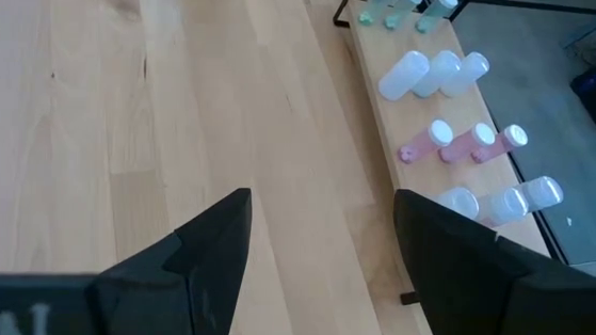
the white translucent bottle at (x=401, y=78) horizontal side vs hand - right
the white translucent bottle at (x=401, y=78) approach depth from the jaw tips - 12.4 inches
